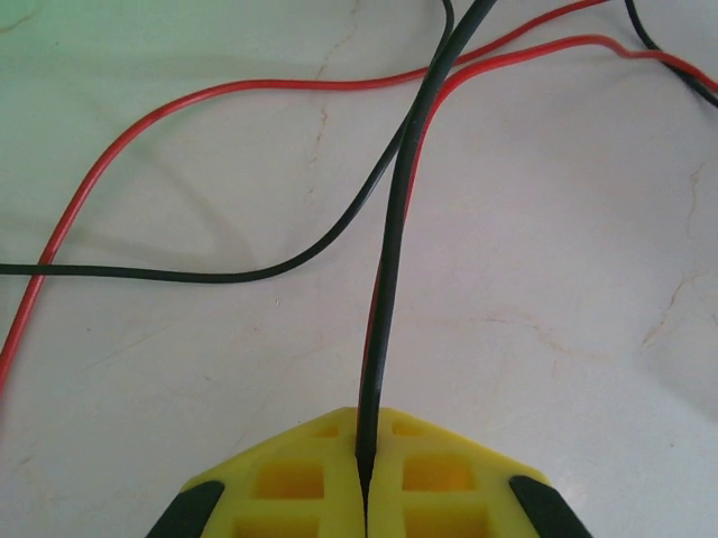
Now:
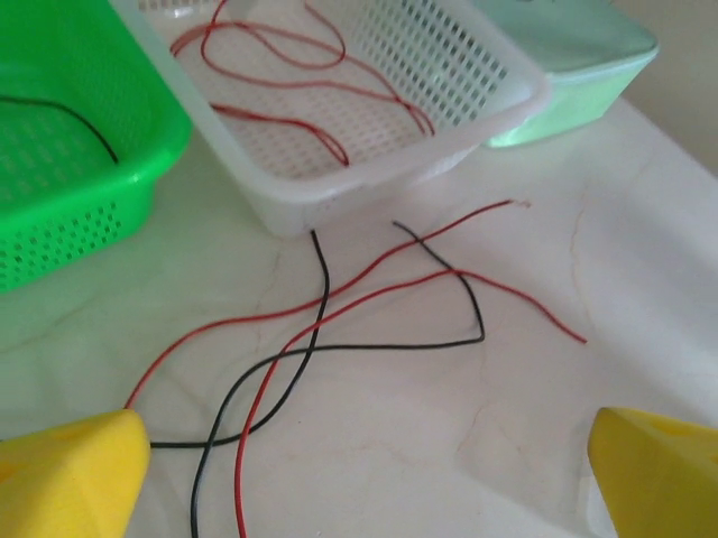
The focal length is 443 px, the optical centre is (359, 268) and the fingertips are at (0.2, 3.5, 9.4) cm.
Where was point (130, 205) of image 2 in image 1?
out of view
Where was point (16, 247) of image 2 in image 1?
out of view
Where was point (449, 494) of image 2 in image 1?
[625, 408]
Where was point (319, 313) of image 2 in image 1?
[431, 71]
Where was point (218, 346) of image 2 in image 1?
[249, 122]
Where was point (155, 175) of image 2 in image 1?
out of view
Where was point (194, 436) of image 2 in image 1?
[199, 263]
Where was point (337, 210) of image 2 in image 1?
out of view
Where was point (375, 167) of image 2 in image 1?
out of view
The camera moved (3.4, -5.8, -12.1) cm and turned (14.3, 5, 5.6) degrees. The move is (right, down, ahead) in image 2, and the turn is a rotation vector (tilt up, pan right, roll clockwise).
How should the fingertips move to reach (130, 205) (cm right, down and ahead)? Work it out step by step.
Same point in image 1: out of view, so can't triangulate
Depth ≈ 26.7 cm
Right of the camera = (x − centre x) × depth ÷ focal length = (130 − 359) × 26.7 ÷ 443 = -13.8 cm
Down from the camera = (y − centre y) × depth ÷ focal length = (205 − 268) × 26.7 ÷ 443 = -3.8 cm
Offset = (right, down, depth) − fingertips = (-13.8, -3.8, 26.7) − (0.2, 3.5, 9.4) = (-14.0, -7.3, 17.3) cm
Would closing now pinch that exact spot? no
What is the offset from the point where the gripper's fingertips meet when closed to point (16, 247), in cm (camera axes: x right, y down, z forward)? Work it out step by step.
Same point in image 1: out of view, so can't triangulate
Depth ≈ 22.8 cm
Right of the camera ≈ -17.9 cm
Down from the camera ≈ -1.1 cm
Offset = (right, down, depth) − fingertips = (-17.9, -1.1, 22.8) − (0.2, 3.5, 9.4) = (-18.1, -4.6, 13.4) cm
Would closing now pinch that exact spot? no
